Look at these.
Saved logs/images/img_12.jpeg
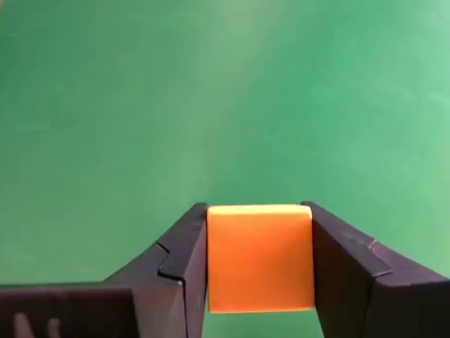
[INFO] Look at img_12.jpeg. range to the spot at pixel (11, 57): 230mm
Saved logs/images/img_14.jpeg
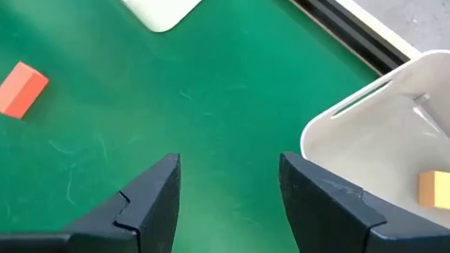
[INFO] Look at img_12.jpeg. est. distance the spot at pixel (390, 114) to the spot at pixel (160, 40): 187mm
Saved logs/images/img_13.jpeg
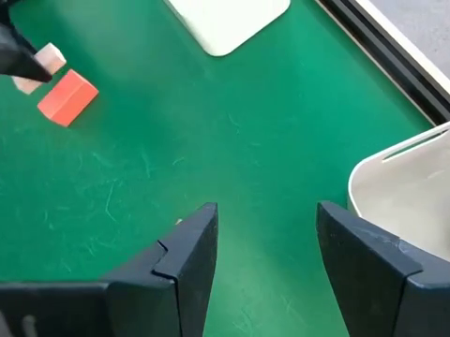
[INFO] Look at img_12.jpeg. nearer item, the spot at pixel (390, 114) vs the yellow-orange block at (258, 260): the yellow-orange block at (258, 260)
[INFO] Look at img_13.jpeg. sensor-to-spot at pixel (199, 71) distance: 371mm
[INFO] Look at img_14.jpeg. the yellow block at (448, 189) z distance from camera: 256mm
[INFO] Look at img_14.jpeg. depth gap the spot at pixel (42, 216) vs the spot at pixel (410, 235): 282mm
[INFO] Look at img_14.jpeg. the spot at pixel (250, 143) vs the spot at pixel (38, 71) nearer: the spot at pixel (250, 143)
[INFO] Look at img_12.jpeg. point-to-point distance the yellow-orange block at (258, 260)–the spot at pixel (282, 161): 152mm
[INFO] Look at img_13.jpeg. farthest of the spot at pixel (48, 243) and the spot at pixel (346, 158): the spot at pixel (48, 243)
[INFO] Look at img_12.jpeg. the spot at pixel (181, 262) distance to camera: 66mm
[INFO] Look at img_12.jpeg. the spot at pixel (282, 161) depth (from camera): 232mm
